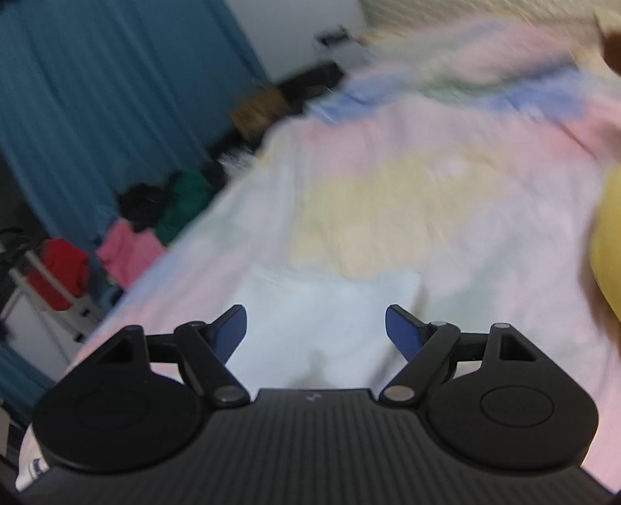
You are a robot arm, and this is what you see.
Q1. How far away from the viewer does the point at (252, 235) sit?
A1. 19.4 inches.

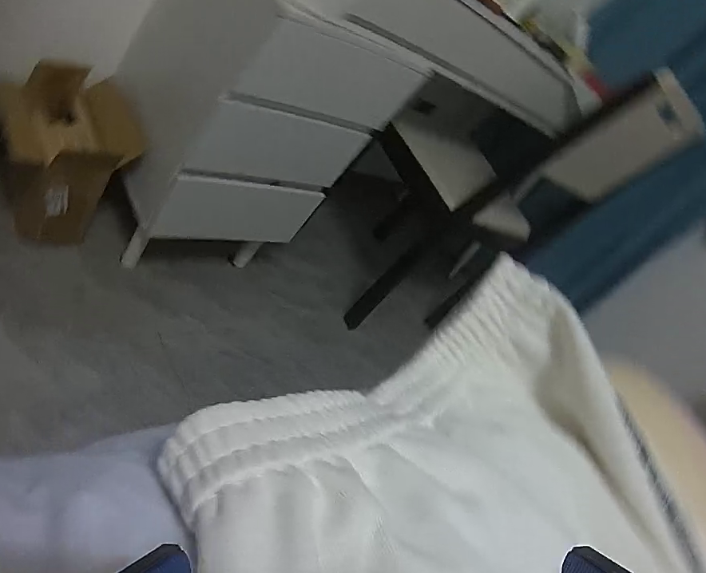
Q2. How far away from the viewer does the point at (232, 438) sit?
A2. 9.8 inches.

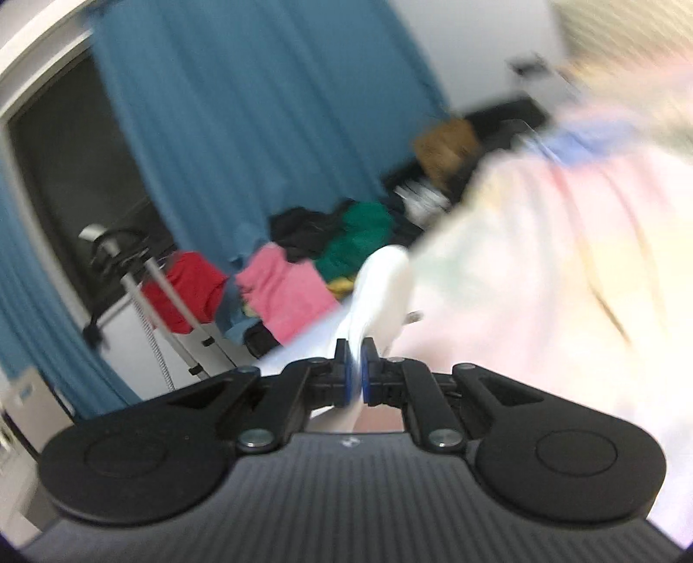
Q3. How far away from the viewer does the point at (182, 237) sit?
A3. 52.8 inches.

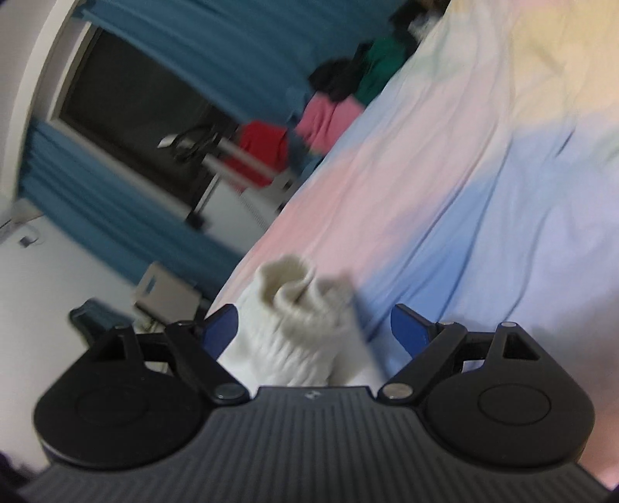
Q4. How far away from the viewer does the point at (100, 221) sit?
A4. 67.1 inches.

